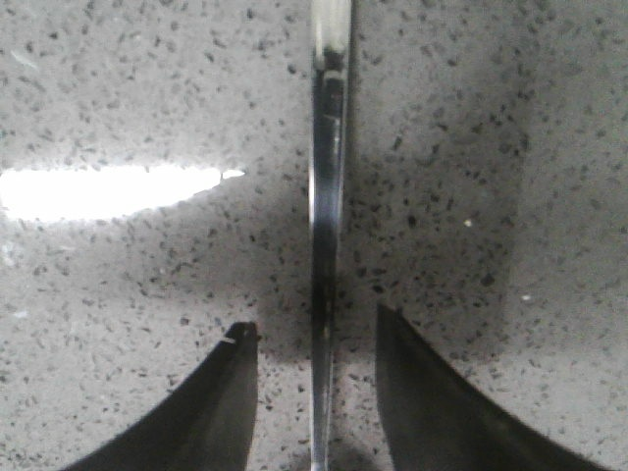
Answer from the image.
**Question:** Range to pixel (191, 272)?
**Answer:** Roughly 0.129 m

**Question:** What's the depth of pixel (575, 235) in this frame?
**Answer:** Roughly 0.129 m

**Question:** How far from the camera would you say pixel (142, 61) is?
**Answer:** Roughly 0.113 m

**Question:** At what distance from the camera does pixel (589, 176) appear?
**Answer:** Roughly 0.124 m

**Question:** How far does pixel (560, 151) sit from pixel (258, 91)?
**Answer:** Roughly 0.076 m

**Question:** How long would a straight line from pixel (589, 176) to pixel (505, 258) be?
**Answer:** Roughly 0.029 m

